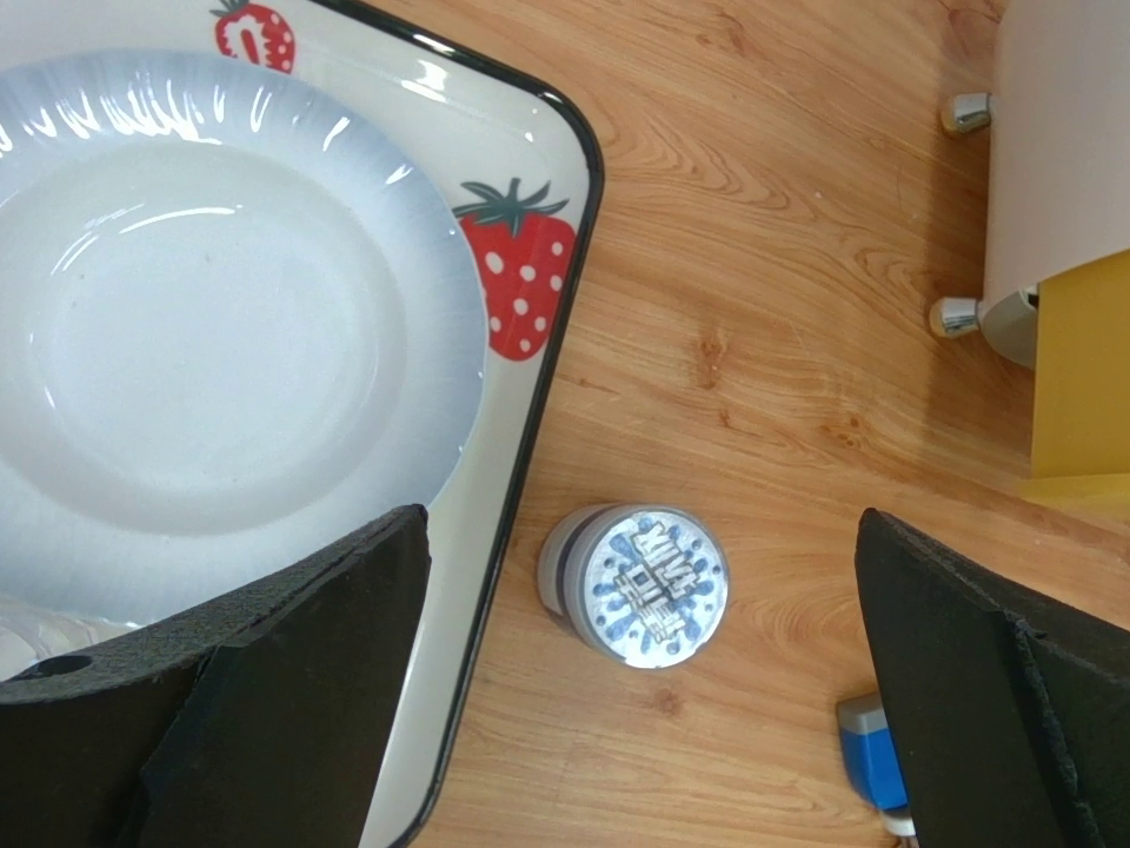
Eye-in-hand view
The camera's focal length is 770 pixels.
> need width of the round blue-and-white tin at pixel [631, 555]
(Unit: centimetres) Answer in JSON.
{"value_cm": 8.0}
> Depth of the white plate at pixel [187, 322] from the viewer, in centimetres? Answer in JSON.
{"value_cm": 29.8}
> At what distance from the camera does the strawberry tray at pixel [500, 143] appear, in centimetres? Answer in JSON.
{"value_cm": 35.8}
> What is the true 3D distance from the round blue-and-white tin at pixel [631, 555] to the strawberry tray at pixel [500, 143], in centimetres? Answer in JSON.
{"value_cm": 20.3}
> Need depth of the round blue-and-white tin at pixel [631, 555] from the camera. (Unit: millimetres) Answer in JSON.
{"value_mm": 295}
